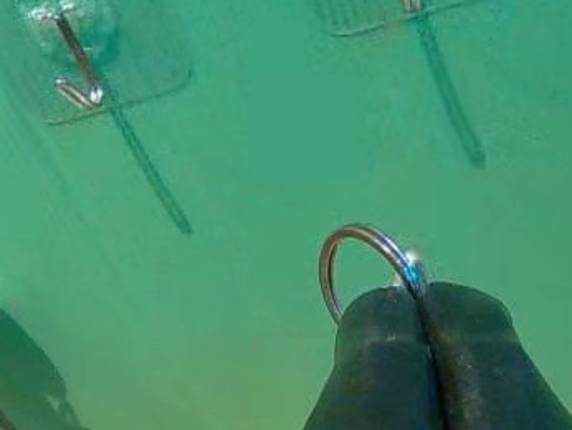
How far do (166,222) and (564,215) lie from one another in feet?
0.379

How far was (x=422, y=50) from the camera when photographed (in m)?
0.167

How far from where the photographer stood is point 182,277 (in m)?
0.216

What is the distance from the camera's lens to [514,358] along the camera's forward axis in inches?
2.90

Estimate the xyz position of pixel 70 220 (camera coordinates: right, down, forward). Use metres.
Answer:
(-0.064, 0.002, 0.211)

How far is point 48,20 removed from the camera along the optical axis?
18.0cm

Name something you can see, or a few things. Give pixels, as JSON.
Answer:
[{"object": "metal key ring", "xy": [361, 262]}]

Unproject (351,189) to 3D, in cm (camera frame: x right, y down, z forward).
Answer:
(1.9, -0.7, 19.0)

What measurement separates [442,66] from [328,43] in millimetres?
29

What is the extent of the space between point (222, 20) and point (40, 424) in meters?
0.177

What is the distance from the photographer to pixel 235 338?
0.226 m

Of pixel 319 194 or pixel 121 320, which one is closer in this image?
pixel 319 194

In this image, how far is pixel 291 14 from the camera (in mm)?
169

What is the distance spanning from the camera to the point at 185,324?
0.743 ft

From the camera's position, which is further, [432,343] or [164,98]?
[164,98]

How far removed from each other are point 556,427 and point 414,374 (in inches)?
0.61

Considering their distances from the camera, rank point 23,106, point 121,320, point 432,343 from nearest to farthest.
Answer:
point 432,343, point 23,106, point 121,320

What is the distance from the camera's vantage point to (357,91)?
0.175 meters
